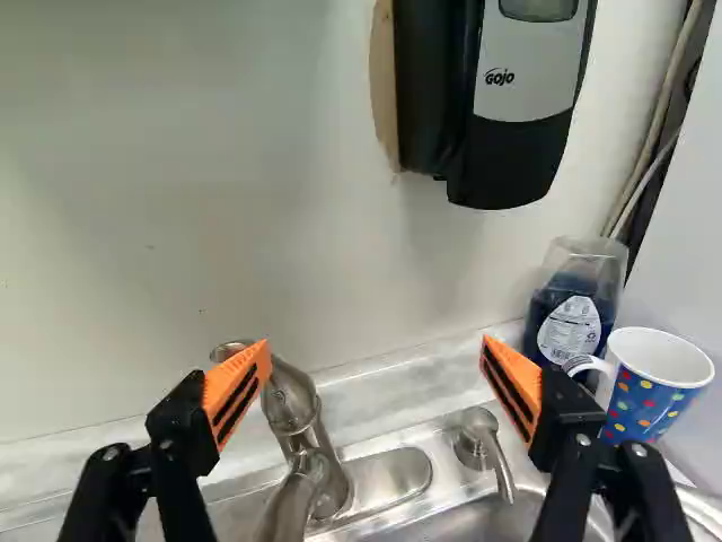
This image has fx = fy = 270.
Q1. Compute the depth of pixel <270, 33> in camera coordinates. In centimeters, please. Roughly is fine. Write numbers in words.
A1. Twenty centimetres

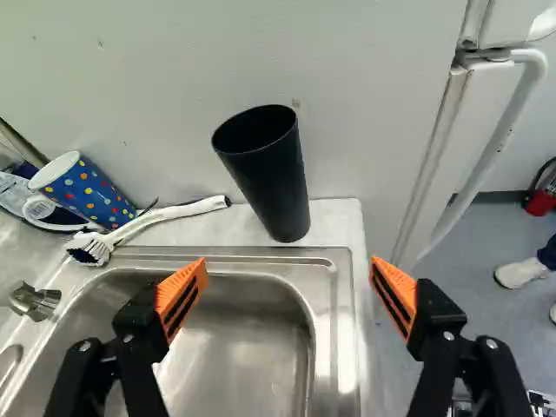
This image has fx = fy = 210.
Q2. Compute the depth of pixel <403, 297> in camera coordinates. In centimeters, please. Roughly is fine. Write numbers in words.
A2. Thirteen centimetres

